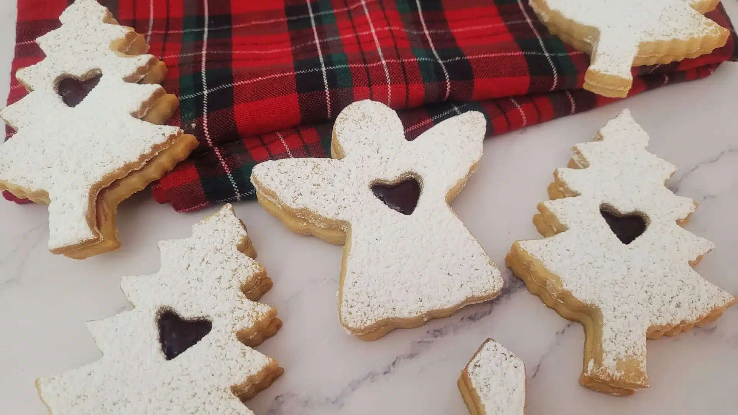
From the heart shaped cutout seen at [180, 333] to the linzer cookie seen at [388, 216] it is 8.5 centimeters.
The surface at [546, 60] and the surface at [736, 244] sit about 10.6 centimeters from each other.
The surface at [113, 125] and the surface at [320, 39] sit about 9.5 centimeters from each other.
Between the heart shaped cutout seen at [180, 333] and the surface at [546, 60], the one that lies farther from the camera is the surface at [546, 60].
The distance from the camera to the linzer cookie seen at [388, 216] comes out to 27.0 centimeters.
From the lens, the surface at [320, 39] is about 31.8 centimeters away.
